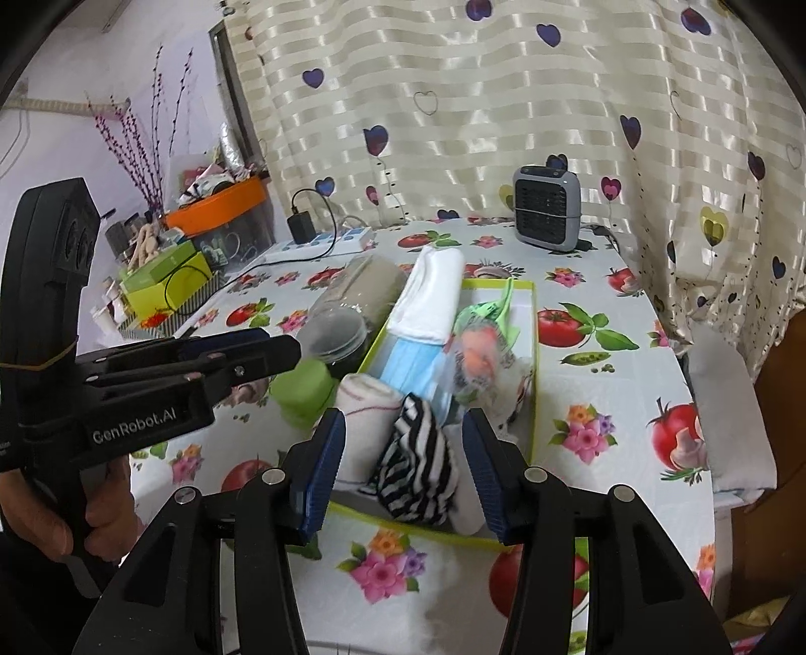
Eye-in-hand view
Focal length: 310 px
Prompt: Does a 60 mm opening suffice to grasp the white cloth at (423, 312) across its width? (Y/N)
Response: Y.

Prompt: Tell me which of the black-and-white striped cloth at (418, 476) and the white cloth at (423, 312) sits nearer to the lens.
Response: black-and-white striped cloth

